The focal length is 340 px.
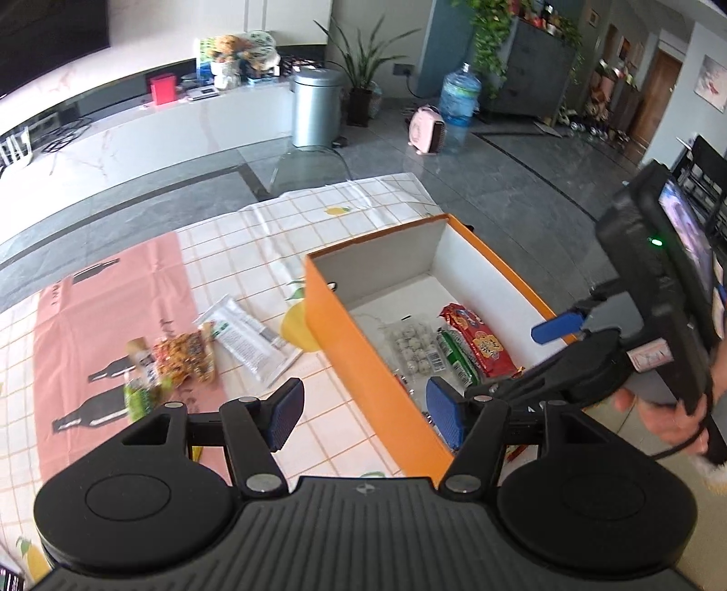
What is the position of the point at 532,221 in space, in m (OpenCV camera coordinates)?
(0.808, -0.397, 1.448)

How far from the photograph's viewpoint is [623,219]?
0.10 m

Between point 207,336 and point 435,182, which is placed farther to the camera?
point 435,182

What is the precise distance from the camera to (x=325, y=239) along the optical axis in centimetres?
53.7

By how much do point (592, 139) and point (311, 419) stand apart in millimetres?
4399

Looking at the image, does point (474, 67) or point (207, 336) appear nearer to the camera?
point (207, 336)

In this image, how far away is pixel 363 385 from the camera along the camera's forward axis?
32.9 centimetres

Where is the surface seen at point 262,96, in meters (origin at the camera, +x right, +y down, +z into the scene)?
(-0.510, -1.037, 1.404)

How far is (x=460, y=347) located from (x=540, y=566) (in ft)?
1.25

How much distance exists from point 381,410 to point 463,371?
0.443 feet

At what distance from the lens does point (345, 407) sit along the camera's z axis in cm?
37.0

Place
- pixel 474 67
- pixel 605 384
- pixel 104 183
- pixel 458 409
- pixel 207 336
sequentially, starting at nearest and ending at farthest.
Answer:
pixel 458 409, pixel 605 384, pixel 207 336, pixel 104 183, pixel 474 67

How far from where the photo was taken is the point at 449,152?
177.8 cm

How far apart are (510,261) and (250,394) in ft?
3.74

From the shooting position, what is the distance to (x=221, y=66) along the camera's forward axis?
1.25 meters

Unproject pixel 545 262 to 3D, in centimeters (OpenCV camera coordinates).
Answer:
(75.3, -17.5, 126.1)

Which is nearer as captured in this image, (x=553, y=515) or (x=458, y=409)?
(x=553, y=515)

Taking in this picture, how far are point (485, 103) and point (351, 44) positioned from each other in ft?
3.85

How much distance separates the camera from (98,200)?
3.867ft

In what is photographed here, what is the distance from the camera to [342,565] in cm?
4.0

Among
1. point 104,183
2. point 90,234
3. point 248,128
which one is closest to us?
point 90,234

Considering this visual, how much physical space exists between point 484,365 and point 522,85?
2.82 meters

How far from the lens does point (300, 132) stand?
1540 millimetres
